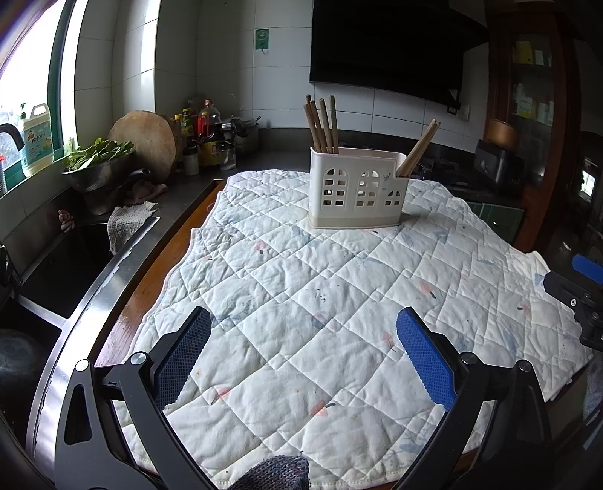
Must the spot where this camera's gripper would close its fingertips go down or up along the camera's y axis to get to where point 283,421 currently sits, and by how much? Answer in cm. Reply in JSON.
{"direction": "down", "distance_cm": 12.2}

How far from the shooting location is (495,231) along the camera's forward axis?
90.4 cm

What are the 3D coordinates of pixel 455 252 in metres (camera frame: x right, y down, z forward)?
(0.294, 0.018, 0.383)

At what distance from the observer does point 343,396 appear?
18.2 cm

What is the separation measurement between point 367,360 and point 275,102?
1.237m

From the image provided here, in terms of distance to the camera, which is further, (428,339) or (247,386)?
(247,386)

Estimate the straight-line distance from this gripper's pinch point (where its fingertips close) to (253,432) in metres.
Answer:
0.138

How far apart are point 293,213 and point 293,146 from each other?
0.834 meters

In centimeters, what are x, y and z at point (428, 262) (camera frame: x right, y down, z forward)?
(21.3, 3.2, 35.8)

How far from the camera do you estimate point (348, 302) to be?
0.285 metres

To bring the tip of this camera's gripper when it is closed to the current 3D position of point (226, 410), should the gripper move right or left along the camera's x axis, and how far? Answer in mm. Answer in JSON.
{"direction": "left", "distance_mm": 71}

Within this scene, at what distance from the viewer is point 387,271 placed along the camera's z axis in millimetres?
336

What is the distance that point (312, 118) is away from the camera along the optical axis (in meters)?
0.308

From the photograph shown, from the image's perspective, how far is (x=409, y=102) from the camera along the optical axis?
1.052 meters

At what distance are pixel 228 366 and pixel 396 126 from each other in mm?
1372

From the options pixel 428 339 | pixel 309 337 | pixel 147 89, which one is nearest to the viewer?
pixel 428 339

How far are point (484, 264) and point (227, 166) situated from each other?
2.950ft

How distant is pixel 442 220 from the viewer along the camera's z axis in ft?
1.619

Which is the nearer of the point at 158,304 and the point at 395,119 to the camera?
the point at 158,304

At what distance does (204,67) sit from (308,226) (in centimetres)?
117.4

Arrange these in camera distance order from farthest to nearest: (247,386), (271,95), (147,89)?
1. (271,95)
2. (147,89)
3. (247,386)

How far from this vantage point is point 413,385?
7.25 inches

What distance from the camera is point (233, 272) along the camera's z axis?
1.079ft

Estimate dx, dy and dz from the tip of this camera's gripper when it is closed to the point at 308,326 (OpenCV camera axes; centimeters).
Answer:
(0.5, 6.0, 12.3)

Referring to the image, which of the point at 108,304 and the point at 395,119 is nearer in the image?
the point at 108,304

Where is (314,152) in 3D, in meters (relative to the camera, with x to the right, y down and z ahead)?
(0.017, -0.150, 0.365)

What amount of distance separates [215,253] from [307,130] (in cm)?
100.4
